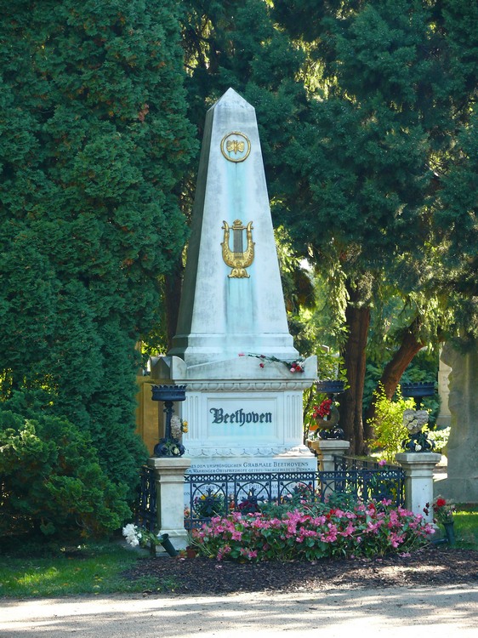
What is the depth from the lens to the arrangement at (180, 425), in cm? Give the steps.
Opposite edges: (178, 415), (178, 439)
Actual size across the line of sight ≈ 20.5 cm
Apparent size = 439 - 415 = 24 px
Focal length ≈ 2100 px
Depth = focal length × actual size / apparent size = 2100 × 20.5 / 24 = 1793.8 cm
